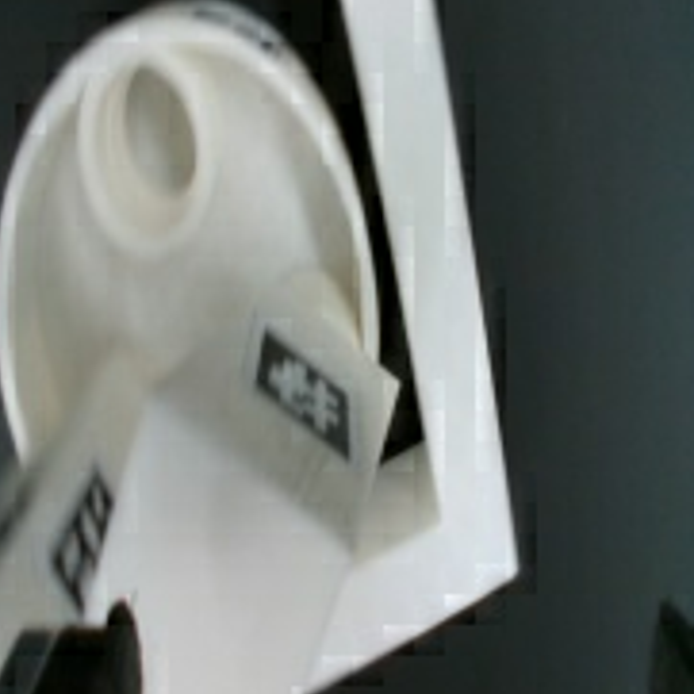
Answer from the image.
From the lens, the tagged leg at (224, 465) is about 9.6 cm away.
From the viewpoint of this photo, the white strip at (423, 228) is 16.2 cm away.
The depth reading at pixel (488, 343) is 20.2 cm.
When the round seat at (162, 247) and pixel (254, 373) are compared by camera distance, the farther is the round seat at (162, 247).
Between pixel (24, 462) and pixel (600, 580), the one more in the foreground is pixel (24, 462).
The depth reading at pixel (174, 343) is 19.0 cm.
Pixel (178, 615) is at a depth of 10.1 cm.
